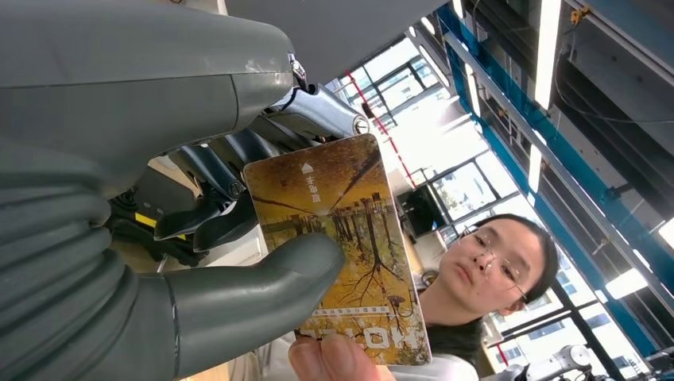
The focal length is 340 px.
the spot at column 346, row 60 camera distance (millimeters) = 333
